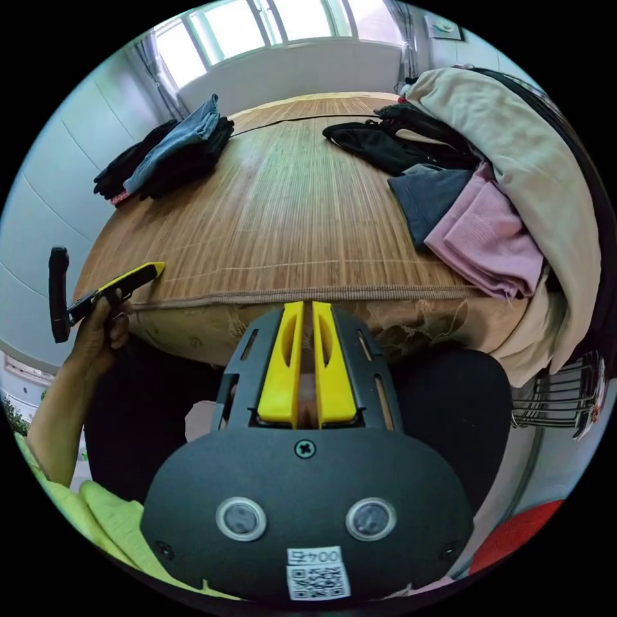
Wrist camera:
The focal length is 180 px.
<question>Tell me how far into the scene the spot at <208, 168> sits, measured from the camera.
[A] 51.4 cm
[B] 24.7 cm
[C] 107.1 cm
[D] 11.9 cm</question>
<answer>[B] 24.7 cm</answer>
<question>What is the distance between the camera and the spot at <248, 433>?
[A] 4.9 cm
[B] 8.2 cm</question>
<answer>[A] 4.9 cm</answer>
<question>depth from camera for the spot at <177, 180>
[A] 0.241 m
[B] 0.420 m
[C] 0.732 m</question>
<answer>[A] 0.241 m</answer>
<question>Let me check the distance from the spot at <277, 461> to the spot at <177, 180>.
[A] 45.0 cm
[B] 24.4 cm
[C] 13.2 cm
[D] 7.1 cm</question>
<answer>[A] 45.0 cm</answer>
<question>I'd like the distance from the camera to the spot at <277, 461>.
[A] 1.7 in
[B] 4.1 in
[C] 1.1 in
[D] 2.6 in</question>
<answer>[A] 1.7 in</answer>
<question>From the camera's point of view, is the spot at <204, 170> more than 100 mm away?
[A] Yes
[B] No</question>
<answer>[A] Yes</answer>
